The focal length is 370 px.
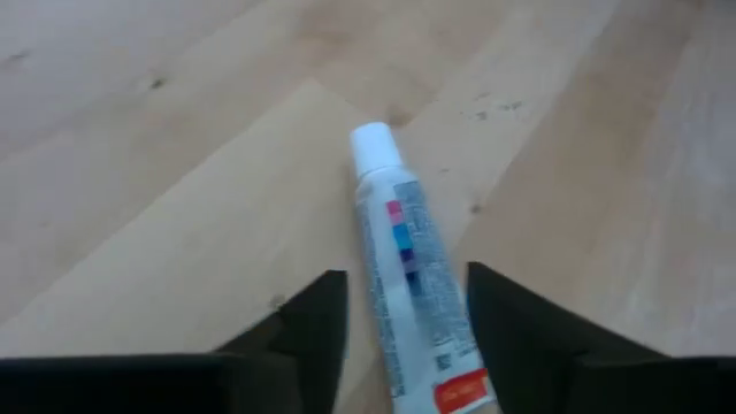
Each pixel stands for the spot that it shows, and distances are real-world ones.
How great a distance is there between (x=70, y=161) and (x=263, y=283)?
0.270 feet

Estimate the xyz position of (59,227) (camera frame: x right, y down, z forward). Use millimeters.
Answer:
(-103, 5, 121)

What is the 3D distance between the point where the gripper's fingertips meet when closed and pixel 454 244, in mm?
41

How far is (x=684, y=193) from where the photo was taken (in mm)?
175

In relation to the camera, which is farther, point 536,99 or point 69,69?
point 536,99

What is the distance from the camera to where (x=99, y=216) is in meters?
0.125

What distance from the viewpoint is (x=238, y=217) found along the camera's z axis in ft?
0.438

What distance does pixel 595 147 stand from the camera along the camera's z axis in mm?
177

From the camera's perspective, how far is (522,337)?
0.073 m

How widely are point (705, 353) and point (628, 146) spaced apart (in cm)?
9.5

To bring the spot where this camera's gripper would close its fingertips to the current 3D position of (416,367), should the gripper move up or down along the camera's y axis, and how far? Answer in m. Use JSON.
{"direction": "down", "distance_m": 0.028}

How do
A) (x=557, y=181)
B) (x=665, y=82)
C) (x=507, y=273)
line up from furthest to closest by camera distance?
(x=665, y=82)
(x=557, y=181)
(x=507, y=273)

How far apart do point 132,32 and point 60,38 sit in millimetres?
26

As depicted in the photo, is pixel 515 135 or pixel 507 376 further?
pixel 515 135

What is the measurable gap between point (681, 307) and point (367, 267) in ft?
0.427

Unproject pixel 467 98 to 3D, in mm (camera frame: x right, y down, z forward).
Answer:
(46, -54, 176)

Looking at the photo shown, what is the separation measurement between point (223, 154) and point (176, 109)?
0.092 feet

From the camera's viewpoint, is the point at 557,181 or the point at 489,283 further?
the point at 557,181

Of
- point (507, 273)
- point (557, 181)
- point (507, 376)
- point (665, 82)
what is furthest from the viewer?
point (665, 82)

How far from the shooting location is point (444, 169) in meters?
0.157

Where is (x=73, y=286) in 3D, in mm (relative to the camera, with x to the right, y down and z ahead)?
(-93, 23, 115)

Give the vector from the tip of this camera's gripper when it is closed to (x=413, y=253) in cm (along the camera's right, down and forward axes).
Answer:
(0.4, -0.6, 1.1)

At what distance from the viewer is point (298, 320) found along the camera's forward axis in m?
0.070

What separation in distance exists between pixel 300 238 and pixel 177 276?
4.2 cm

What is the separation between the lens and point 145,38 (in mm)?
158

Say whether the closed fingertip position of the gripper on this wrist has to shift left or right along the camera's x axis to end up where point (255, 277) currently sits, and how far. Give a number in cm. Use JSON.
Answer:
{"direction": "left", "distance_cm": 4.9}

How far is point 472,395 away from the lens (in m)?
0.111
